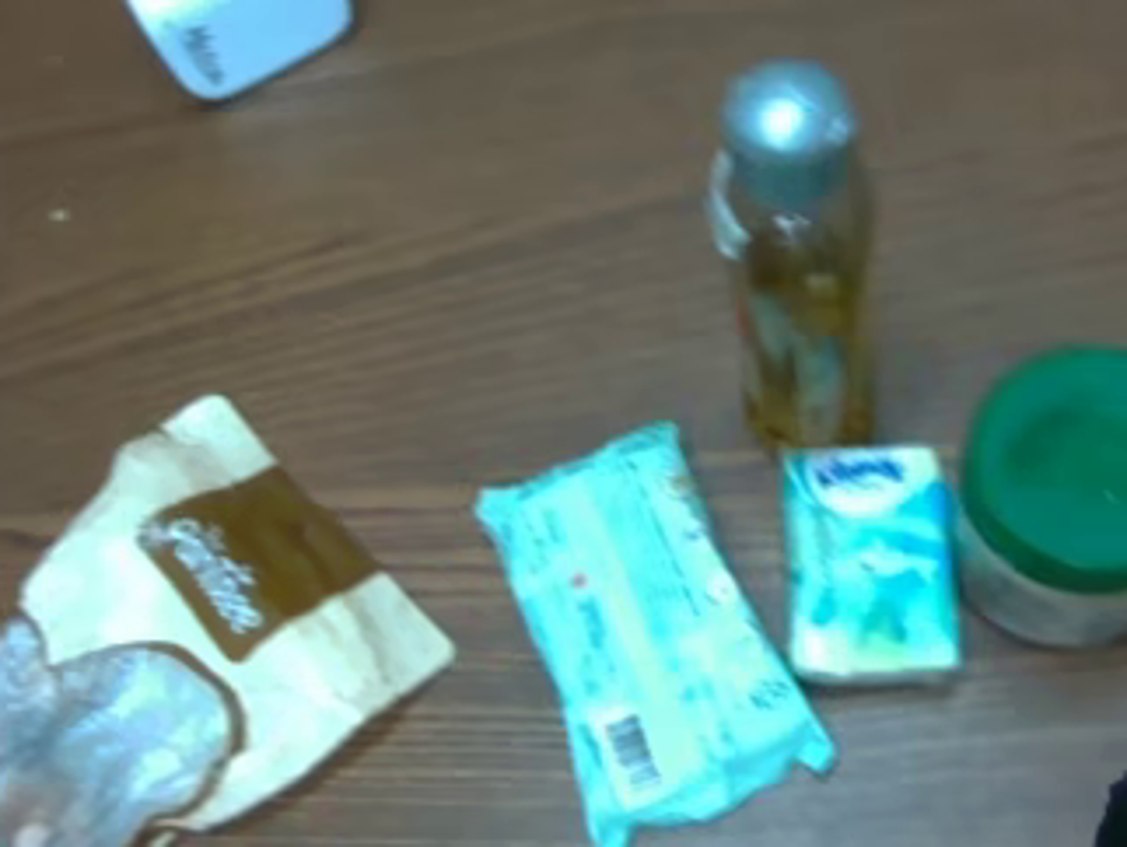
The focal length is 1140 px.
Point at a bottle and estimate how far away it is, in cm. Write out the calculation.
Position in the image: (789, 190)
Edges: (722, 253), (869, 253)
Span in pixels = 869 - 722 = 147 px
Physical span ~ 3.9 cm
Distance = focal length * physical span / span in pixels = 1140 * 3.9 / 147 = 30.2 cm
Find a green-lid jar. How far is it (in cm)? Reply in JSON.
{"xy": [1093, 481], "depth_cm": 29.7}
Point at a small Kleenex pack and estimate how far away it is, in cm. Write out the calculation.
Position in the image: (694, 726)
Edges: (566, 468), (721, 813)
Span in pixels = sqrt((721 - 566)**2 + (813 - 468)**2) = 378 px
Physical span ~ 12.1 cm
Distance = focal length * physical span / span in pixels = 1140 * 12.1 / 378 = 36.5 cm
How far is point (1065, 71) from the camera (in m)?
0.450
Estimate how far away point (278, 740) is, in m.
0.382
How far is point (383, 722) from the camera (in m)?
0.399
